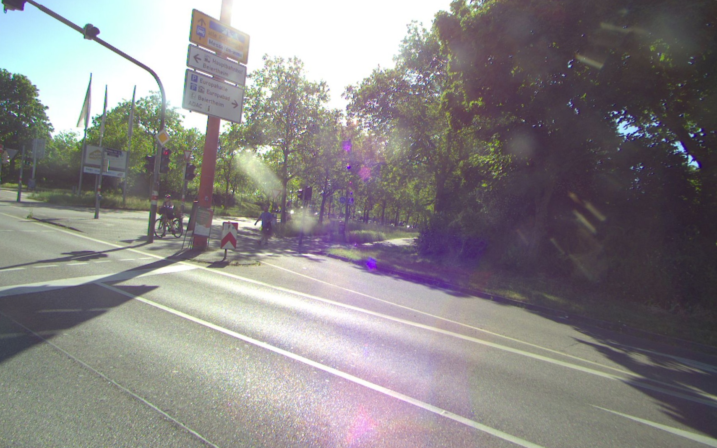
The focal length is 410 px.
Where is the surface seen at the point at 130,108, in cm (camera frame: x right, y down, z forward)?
(-2171, -1060, 3901)

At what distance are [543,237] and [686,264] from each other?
372 cm

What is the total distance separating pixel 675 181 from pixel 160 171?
15.2m

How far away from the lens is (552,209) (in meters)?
16.3

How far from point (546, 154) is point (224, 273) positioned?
9081 millimetres

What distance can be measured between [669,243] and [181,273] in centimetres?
1419

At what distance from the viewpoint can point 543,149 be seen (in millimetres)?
11819

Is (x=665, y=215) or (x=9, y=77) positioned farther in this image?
(x=9, y=77)

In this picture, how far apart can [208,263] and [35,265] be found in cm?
394

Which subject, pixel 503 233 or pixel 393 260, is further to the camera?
pixel 393 260

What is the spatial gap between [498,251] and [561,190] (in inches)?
123

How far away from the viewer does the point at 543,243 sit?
13760 mm

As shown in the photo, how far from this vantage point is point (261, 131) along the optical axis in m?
33.0

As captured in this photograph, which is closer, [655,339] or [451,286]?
[655,339]

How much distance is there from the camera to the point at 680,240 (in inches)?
467

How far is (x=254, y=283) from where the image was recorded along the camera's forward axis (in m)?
8.78

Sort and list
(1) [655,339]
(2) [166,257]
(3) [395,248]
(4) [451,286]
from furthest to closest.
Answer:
(3) [395,248], (4) [451,286], (2) [166,257], (1) [655,339]

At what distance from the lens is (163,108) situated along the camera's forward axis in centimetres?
3981

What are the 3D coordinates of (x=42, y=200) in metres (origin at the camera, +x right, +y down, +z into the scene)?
(-23.42, -1.70, 30.25)

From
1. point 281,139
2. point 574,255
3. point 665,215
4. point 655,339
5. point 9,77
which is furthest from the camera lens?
point 9,77

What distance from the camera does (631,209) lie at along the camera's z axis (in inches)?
567

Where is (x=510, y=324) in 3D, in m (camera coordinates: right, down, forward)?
(2.99, 1.91, 8.22)

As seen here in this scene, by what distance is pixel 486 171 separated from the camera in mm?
14102
